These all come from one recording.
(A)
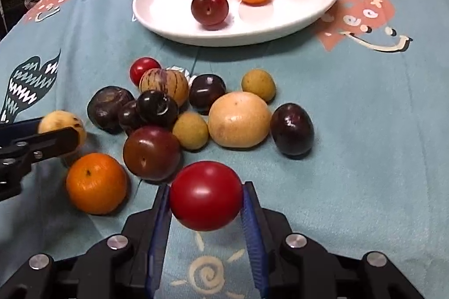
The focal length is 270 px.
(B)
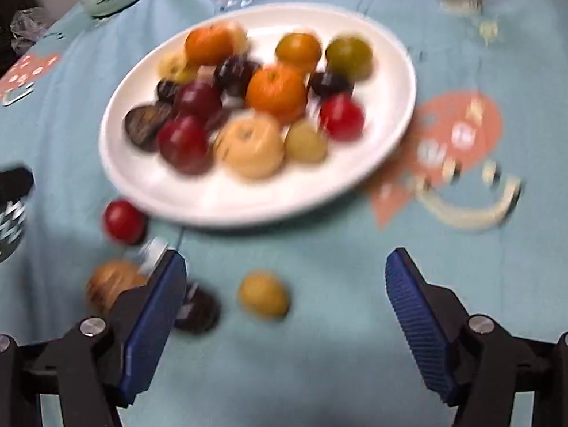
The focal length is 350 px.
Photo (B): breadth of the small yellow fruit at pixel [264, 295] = 0.030 meters.
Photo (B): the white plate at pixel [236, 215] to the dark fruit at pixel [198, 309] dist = 0.056 meters.
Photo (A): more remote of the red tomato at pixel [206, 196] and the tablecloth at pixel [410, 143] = The tablecloth.
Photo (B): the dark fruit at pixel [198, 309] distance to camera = 0.176 meters.
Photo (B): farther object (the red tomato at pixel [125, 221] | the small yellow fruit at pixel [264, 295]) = The red tomato.
